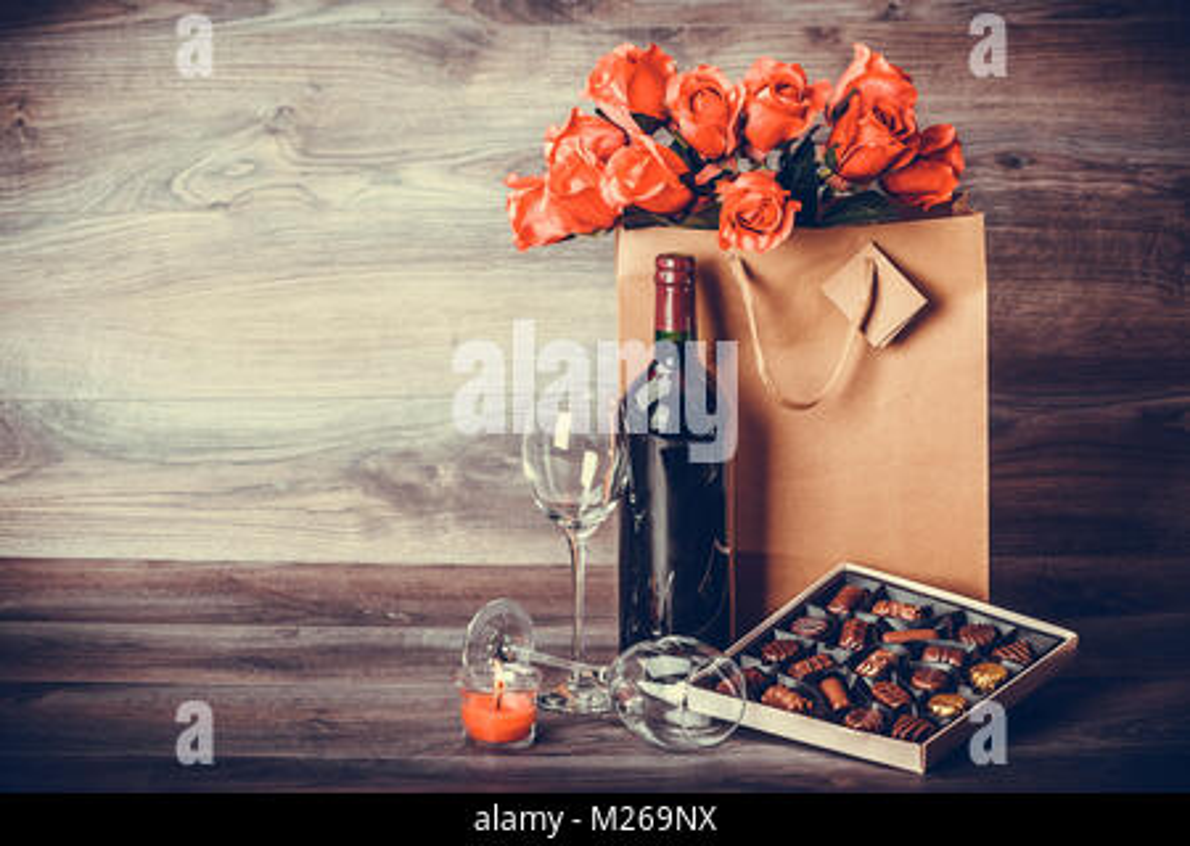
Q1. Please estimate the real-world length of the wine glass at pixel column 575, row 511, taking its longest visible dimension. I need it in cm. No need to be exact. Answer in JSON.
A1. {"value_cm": 23}

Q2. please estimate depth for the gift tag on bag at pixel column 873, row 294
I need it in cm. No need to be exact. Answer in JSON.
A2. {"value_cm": 120}

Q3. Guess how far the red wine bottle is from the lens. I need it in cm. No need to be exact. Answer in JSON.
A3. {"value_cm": 119}

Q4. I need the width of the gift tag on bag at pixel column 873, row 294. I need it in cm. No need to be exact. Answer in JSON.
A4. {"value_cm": 5}

